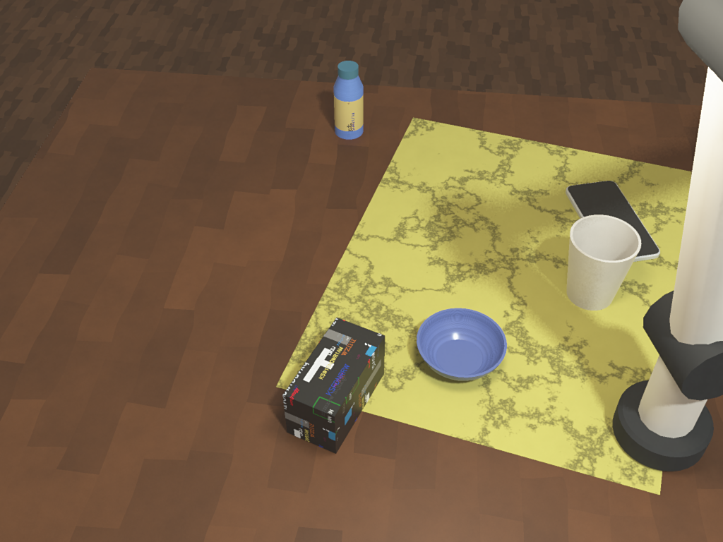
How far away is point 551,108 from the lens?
133.2cm

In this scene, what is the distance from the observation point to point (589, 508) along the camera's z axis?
0.839 metres

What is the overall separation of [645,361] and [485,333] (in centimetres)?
18.9

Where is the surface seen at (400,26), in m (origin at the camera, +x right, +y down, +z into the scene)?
(0.133, -0.833, 2.833)

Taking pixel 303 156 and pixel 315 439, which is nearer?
pixel 315 439

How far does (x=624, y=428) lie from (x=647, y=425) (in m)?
0.023

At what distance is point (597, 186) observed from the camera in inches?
46.50

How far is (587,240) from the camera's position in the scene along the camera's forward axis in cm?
102.5

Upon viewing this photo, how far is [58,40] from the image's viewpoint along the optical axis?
2.769m

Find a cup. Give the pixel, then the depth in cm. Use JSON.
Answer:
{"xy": [594, 274], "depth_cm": 97.2}

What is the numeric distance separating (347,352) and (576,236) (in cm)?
32.7

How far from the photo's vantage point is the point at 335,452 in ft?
2.890

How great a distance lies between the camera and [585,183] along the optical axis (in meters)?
1.185

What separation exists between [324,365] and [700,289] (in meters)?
0.380

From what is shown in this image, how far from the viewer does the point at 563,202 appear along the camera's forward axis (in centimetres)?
117.0

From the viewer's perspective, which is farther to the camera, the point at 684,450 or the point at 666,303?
the point at 684,450

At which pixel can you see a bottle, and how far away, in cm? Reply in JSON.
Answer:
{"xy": [348, 101], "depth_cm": 122.6}

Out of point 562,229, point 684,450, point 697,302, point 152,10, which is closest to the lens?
point 697,302

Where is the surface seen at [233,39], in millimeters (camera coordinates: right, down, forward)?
(-427, -770, 2772)
